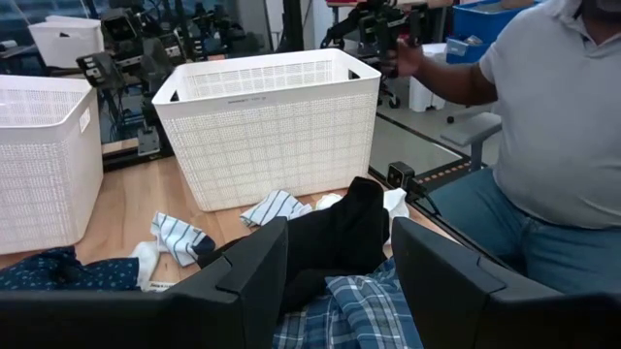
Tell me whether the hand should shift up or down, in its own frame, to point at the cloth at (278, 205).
In the gripper's frame, the vertical direction toward the cloth at (278, 205) is down.
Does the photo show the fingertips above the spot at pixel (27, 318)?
Yes.
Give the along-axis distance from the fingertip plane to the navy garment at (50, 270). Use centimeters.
Moving straight along its axis, the tool tip reaches the level of the navy garment at (50, 270) after 21.2 cm.
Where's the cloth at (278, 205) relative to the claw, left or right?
Measured against the claw, the cloth at (278, 205) lies left.
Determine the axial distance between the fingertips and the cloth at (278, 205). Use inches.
Only counting the approach direction, the cloth at (278, 205) is forward of the fingertip plane by 15.7 in.
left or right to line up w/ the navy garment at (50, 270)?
Relative to the gripper, the navy garment at (50, 270) is on the left.
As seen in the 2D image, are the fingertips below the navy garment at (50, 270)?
No.
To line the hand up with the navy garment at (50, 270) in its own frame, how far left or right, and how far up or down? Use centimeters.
To line the gripper up with the navy garment at (50, 270) in its own frame, it should move 32.4 cm left and 17.6 cm down.
